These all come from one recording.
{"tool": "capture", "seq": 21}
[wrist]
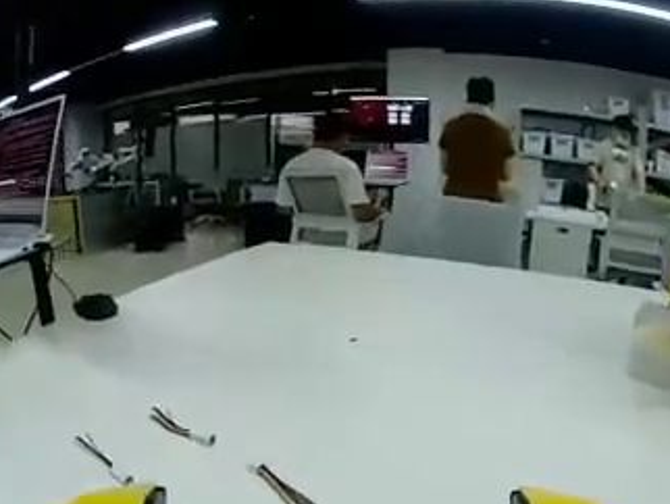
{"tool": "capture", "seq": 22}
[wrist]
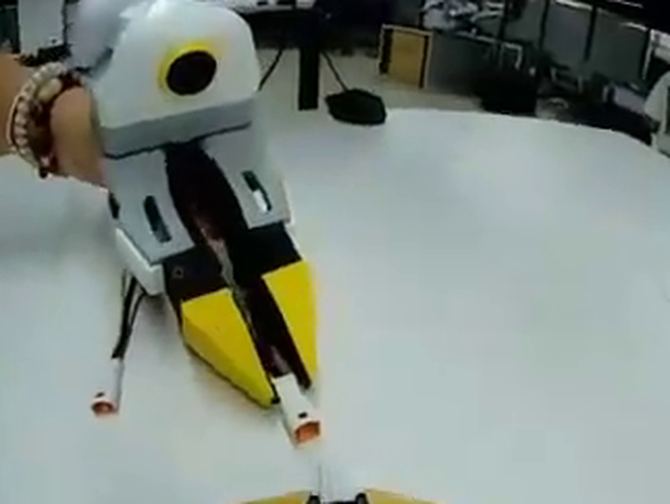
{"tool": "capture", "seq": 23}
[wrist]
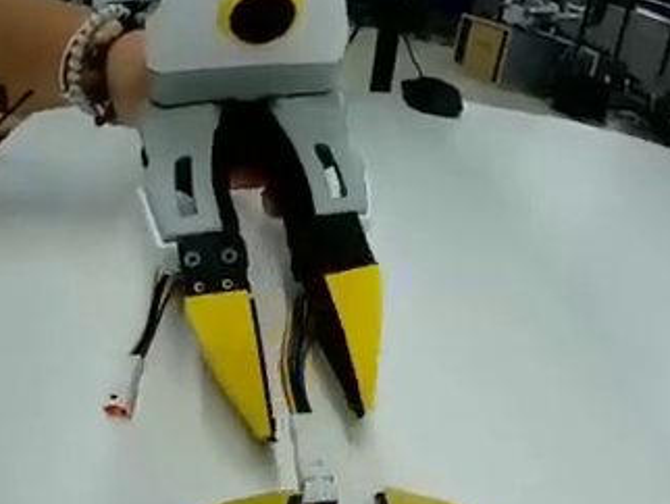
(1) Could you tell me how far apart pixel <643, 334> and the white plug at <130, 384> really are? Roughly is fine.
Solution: Around 27 cm
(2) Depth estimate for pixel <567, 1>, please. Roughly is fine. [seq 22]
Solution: Around 396 cm
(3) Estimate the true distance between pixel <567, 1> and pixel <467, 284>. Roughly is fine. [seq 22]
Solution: Around 542 cm
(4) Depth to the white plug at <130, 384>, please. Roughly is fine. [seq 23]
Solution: Around 16 cm
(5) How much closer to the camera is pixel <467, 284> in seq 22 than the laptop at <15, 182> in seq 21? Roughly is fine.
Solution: 39 cm
